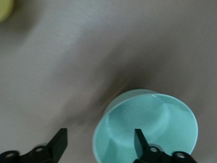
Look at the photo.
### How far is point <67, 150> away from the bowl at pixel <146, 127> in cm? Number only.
12.7

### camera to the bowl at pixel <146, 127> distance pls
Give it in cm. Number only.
19.8

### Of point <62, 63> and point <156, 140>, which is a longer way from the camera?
point <156, 140>

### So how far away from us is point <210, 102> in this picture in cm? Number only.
19.2

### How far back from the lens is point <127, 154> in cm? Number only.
19.7

